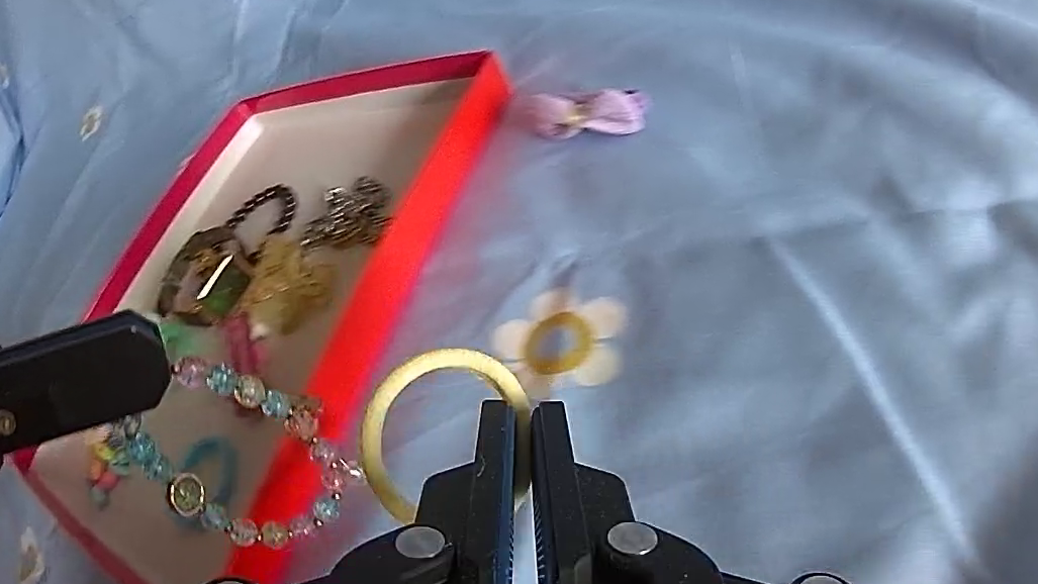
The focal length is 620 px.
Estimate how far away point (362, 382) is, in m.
0.221
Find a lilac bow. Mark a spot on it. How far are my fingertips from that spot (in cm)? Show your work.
Where the fingertips would meet: pixel (519, 428), depth: about 12.9 cm
Lilac bow: pixel (610, 109), depth: about 24.1 cm
Ahead = object depth - fingertip depth = 24.1 - 12.9 = 11.2 cm
Right of the fingertips: about 3.7 cm
Down from the fingertips: about -9.5 cm
Distance = sqrt(ahead^2 + right^2 + down^2) = sqrt(11.2^2 + 3.7^2 + (-9.5)^2) = 15.1 cm
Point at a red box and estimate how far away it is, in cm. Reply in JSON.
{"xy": [413, 127], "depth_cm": 32.7}
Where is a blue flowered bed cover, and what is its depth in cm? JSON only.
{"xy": [936, 282], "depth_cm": 16.0}
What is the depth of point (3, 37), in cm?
62.0
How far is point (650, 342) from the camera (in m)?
0.194
